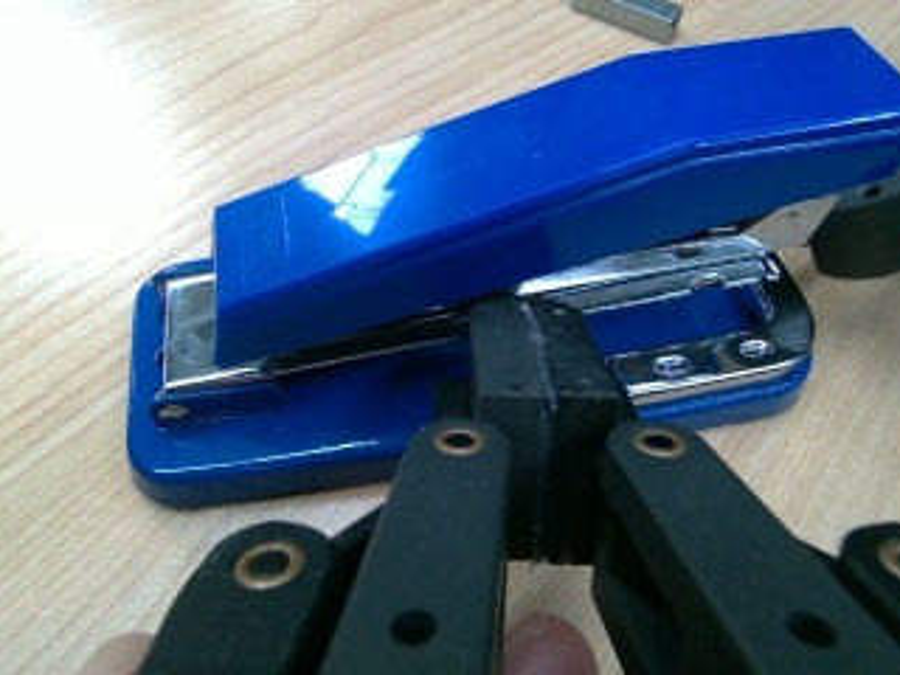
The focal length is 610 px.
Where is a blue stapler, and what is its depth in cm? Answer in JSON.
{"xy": [614, 192], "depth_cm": 8.2}
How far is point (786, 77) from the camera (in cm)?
9.2
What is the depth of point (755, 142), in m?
0.08
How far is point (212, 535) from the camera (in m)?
0.10
